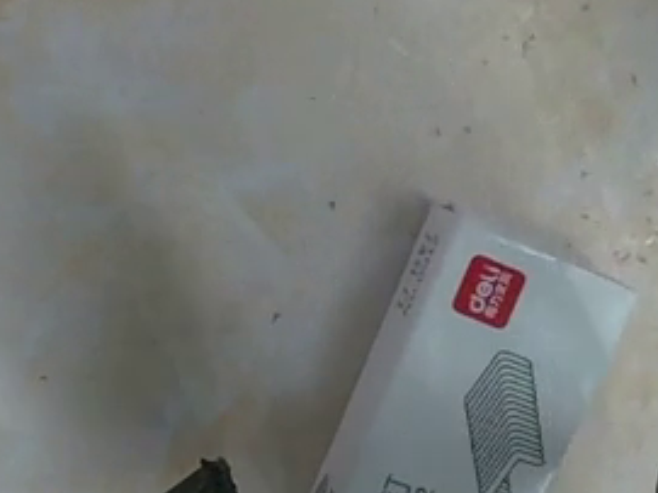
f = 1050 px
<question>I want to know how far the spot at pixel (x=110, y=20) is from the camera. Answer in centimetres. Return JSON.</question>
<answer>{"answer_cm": 14.6}</answer>
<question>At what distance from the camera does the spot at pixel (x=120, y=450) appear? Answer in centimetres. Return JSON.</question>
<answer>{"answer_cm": 15.6}</answer>
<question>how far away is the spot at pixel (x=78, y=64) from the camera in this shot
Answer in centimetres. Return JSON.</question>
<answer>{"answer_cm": 14.6}</answer>
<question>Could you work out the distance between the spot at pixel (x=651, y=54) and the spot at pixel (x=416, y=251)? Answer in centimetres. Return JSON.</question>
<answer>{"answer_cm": 4.7}</answer>
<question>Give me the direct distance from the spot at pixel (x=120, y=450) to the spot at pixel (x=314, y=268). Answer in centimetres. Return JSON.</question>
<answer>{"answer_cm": 3.9}</answer>
